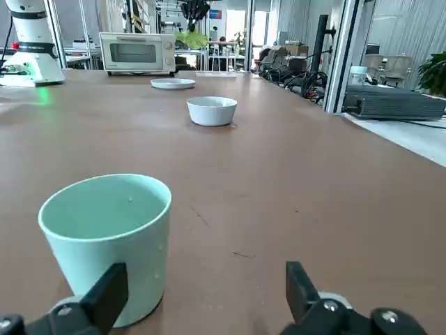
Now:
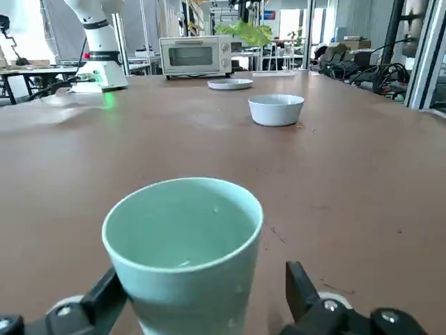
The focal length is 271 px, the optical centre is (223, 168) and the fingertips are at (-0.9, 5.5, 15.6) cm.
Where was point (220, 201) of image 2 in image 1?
[136, 191]
